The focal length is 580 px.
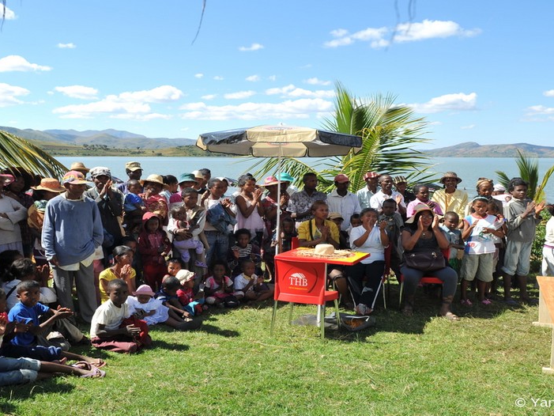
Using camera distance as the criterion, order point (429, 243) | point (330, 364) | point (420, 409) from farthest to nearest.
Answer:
point (429, 243), point (330, 364), point (420, 409)

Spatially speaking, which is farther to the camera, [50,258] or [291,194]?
[291,194]

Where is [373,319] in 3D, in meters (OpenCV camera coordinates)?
(1.17, 1.35, 7.01)

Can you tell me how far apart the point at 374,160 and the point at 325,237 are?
12.1ft

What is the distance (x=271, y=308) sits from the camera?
7.68 m

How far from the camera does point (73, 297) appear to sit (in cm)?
746

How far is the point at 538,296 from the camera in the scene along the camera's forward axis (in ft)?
28.2

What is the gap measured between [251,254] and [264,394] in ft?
12.4

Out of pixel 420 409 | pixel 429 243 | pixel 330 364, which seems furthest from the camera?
pixel 429 243

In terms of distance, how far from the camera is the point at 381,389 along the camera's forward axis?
4.87 metres

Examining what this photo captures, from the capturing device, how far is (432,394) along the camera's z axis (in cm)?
480

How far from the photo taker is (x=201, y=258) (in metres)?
7.85

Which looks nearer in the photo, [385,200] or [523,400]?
[523,400]

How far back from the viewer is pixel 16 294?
17.7ft

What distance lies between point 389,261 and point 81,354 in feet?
14.7

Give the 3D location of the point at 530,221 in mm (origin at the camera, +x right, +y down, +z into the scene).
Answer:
(3636, 187, 8382)

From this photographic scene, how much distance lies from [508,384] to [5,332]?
14.1 feet

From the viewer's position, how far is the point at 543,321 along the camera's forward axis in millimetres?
7092

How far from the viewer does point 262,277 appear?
28.3 feet

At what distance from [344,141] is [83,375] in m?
4.61

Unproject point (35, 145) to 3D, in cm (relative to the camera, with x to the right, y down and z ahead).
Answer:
(-319, -82, 750)

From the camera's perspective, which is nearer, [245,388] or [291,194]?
[245,388]

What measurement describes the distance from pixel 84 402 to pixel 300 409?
5.36 ft
